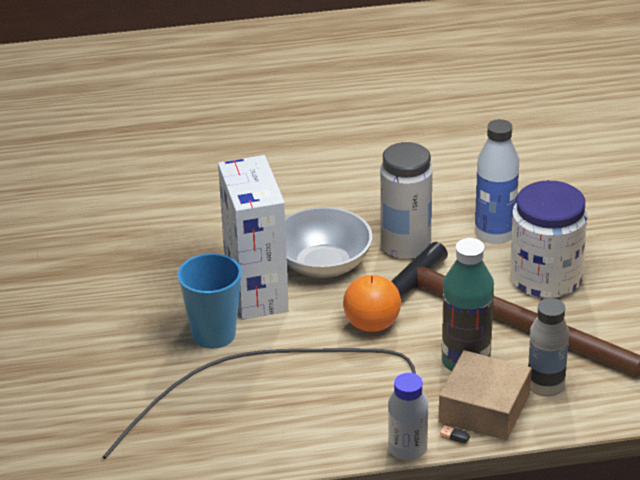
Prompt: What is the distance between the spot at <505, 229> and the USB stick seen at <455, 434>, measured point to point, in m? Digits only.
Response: 0.36

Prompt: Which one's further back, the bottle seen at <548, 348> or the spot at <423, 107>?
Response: spot at <423, 107>

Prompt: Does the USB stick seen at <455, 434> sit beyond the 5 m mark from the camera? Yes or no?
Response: No.

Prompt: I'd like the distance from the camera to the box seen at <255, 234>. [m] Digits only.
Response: 2.07

